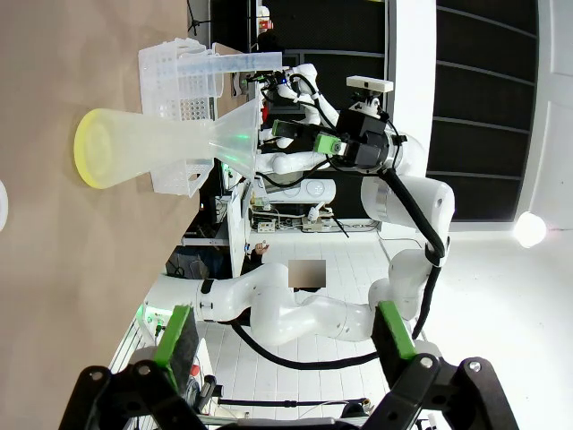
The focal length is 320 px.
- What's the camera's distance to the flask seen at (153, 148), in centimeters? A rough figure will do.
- About 34 cm.
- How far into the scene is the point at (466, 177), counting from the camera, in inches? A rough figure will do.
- The point at (466, 177) sits about 183 in away.
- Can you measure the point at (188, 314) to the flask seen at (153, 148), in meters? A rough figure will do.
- 0.27 m or so.
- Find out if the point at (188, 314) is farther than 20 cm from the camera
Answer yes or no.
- No
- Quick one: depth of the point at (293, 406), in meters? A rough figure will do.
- That's 1.35 m.
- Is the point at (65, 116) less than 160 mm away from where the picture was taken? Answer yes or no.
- No
